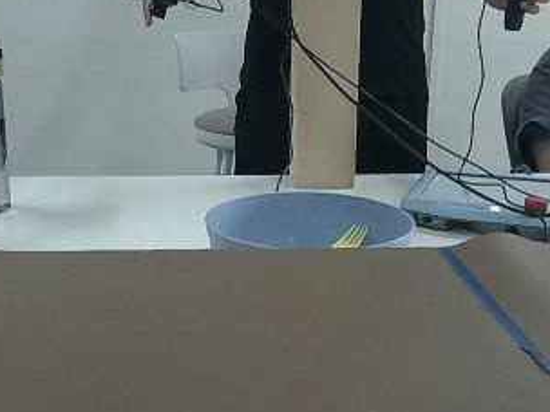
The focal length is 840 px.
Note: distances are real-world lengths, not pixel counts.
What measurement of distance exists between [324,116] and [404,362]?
0.786 m

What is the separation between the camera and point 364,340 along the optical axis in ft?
1.707

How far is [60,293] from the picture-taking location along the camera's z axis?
587 millimetres

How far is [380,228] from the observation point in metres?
0.834

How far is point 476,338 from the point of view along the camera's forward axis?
52.6 centimetres

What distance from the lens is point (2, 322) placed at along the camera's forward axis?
537 millimetres

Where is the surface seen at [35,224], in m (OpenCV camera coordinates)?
(-0.310, 0.025, 1.084)

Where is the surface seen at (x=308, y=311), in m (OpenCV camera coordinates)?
(0.022, 0.071, 0.563)

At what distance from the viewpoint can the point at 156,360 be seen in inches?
19.18

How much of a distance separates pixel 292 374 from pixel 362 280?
0.162 meters

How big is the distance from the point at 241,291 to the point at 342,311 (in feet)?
0.248

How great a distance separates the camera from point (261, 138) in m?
1.542

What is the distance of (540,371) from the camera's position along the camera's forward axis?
1.590 ft

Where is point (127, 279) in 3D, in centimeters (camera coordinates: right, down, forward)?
(-10.8, 5.4, 61.2)

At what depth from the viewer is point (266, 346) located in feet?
1.670

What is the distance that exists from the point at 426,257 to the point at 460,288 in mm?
68
